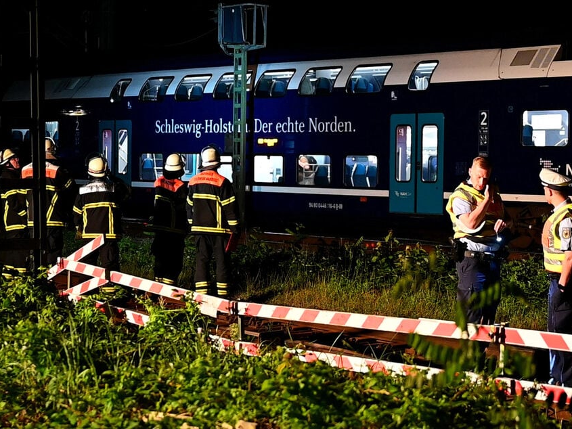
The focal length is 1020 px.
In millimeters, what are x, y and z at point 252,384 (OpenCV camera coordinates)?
(-197, 1012, 6061)

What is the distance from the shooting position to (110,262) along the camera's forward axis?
41.0ft

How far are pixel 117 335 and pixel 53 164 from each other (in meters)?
6.40

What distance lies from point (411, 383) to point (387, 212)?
14.6 meters

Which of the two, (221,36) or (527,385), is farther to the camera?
(221,36)

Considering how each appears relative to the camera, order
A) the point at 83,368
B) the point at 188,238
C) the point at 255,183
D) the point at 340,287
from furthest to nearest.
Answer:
the point at 255,183 > the point at 188,238 > the point at 340,287 > the point at 83,368

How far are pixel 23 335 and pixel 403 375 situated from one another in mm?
2582

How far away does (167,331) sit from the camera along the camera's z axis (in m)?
7.63

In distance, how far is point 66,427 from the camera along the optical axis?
529cm

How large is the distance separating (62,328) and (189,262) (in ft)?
28.0

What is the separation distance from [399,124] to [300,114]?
247 cm

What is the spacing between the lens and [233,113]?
729 inches

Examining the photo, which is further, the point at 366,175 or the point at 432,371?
the point at 366,175

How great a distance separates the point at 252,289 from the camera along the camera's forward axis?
1376 cm

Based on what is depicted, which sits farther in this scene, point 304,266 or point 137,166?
point 137,166

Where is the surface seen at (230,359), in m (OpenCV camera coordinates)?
(-0.37, 0.97, 6.83)

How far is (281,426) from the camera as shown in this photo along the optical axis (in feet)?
16.8

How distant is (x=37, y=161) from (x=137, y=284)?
5.91 ft

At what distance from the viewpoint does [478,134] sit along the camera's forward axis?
18.8 metres

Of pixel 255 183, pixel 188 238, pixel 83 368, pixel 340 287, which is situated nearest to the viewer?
pixel 83 368

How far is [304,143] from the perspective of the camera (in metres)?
21.4

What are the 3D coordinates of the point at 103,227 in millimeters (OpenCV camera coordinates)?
(-2220, 161, 12446)

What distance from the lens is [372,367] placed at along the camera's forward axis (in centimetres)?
698
